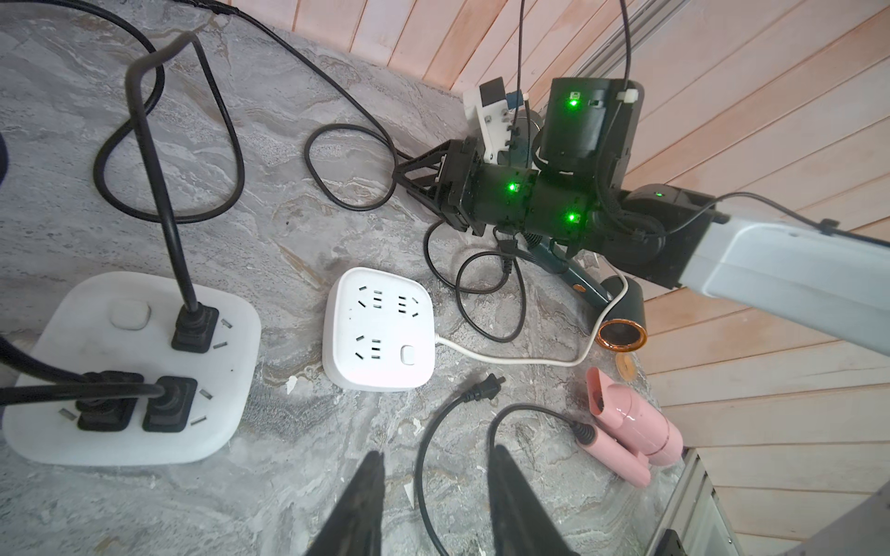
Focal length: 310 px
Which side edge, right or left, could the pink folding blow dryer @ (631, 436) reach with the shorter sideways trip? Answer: Right
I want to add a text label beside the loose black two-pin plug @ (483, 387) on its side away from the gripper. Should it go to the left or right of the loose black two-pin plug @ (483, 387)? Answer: Right
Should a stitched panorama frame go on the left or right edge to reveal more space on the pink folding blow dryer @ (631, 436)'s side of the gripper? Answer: Right
